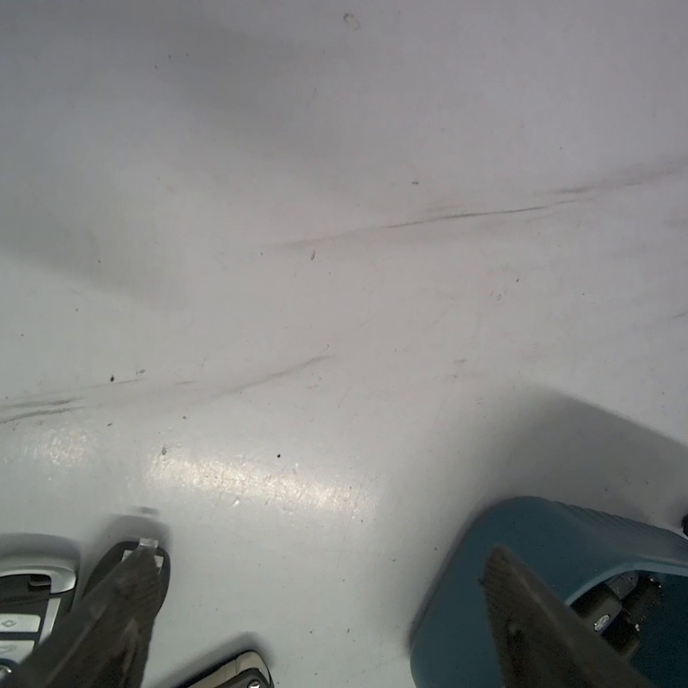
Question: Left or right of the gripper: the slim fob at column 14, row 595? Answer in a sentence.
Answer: To line up with the slim fob at column 14, row 595, the gripper must shift left.

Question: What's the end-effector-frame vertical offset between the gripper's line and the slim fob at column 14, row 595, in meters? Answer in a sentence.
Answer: To bring the jaws onto the slim fob at column 14, row 595 vertically in the wrist view, the gripper should travel 0.06 metres down.

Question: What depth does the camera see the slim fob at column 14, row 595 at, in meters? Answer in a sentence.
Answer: The distance between the lens and the slim fob at column 14, row 595 is 0.15 metres.

